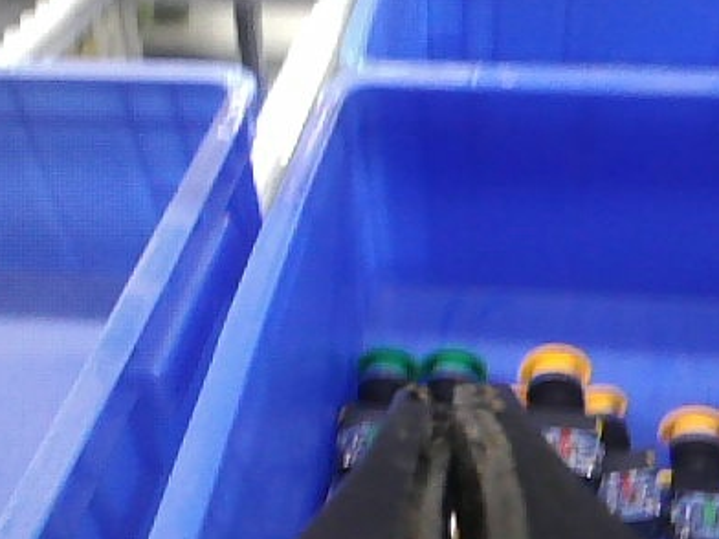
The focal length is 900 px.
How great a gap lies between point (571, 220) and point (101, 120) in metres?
0.279

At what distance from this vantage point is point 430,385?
0.495 metres

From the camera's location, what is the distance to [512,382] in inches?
20.67

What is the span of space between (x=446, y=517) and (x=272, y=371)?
27.1cm

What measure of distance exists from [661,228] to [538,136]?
0.324 feet

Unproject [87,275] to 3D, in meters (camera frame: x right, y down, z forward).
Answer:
(-0.177, 0.004, 0.616)

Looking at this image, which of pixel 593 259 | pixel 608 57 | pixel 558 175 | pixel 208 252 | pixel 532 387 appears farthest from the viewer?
pixel 608 57

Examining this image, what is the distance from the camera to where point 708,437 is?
1.490 feet

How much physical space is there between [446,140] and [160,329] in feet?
0.676

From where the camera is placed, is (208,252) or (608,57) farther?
(608,57)

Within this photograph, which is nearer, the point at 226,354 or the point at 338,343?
the point at 226,354

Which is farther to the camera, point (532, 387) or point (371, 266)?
point (371, 266)

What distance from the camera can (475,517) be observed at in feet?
0.320

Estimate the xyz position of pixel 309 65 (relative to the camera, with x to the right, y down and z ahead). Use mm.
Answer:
(-43, -177, 786)

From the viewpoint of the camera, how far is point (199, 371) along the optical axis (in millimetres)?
402

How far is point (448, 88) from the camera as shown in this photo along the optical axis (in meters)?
0.486

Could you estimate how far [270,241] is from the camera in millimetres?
390

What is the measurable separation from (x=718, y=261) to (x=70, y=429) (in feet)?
1.258

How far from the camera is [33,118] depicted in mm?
543

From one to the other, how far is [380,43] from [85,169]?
196 mm

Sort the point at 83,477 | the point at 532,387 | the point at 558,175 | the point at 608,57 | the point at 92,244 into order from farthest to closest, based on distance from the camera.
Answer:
the point at 608,57, the point at 92,244, the point at 558,175, the point at 532,387, the point at 83,477

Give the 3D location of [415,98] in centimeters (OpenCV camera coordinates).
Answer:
(3.1, -9.4, 49.2)

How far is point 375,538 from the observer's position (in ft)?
0.252
